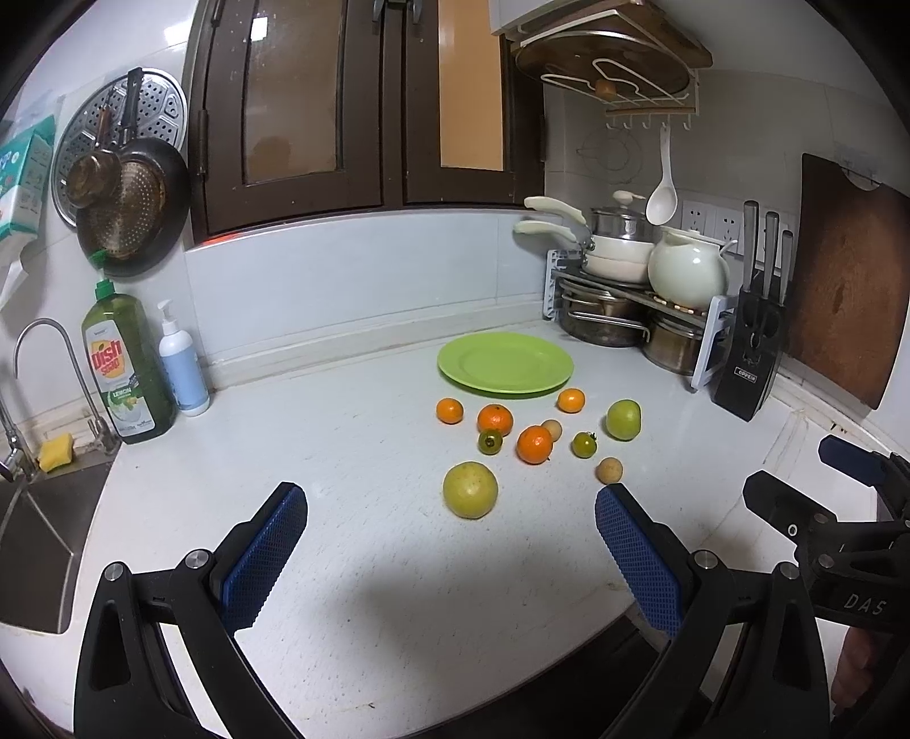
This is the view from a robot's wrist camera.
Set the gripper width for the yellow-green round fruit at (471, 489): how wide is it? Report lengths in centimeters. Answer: 5.2 centimeters
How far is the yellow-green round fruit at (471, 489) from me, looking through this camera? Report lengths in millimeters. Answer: 291 millimeters
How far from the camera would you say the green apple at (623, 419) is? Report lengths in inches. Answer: 15.0 inches
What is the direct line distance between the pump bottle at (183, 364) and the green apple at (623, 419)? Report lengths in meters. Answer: 0.613 meters
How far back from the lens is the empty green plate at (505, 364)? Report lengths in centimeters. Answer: 58.1 centimeters
